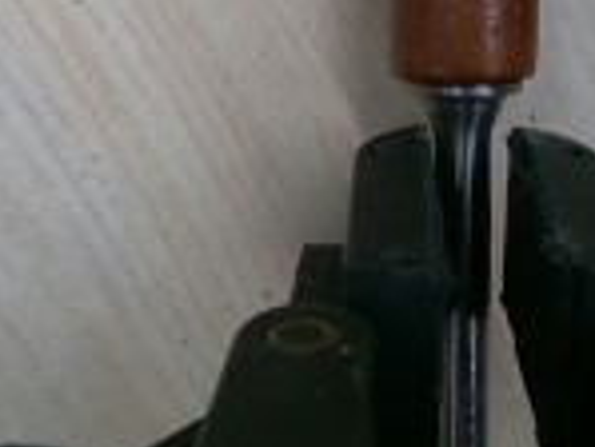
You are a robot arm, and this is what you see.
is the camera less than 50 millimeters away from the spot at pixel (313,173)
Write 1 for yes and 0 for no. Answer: 0
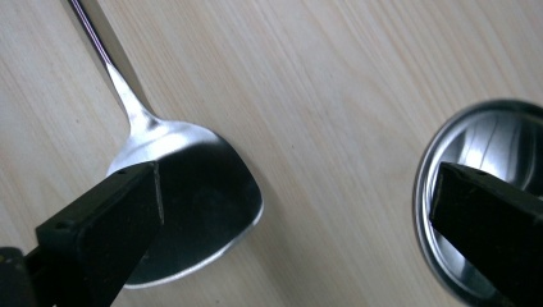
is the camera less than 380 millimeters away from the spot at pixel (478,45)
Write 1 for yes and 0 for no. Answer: 1
